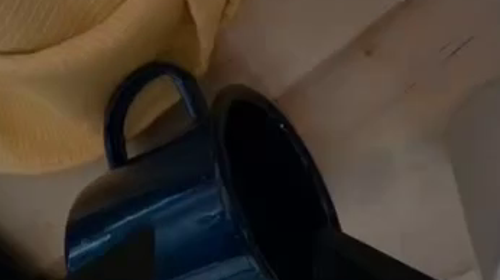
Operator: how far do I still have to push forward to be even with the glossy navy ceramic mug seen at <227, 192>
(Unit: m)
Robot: The glossy navy ceramic mug seen at <227, 192> lies ahead of the gripper tips, along the gripper axis, by 0.046 m.
